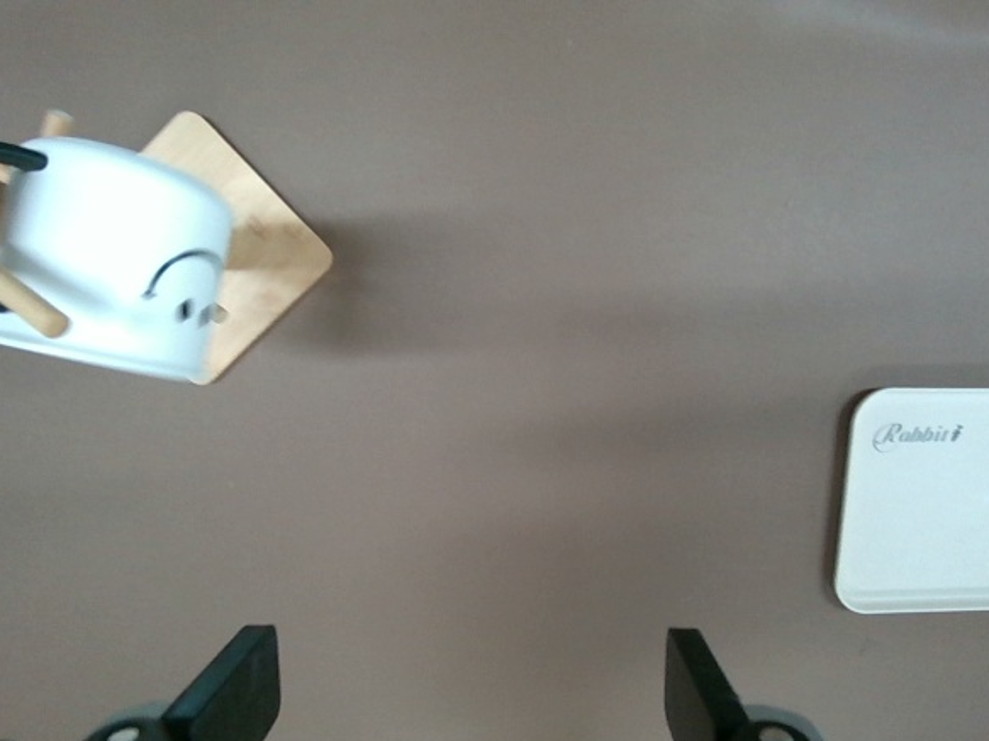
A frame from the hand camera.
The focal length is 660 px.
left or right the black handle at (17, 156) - left
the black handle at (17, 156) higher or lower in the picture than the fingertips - higher
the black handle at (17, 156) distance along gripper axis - 4.4 in
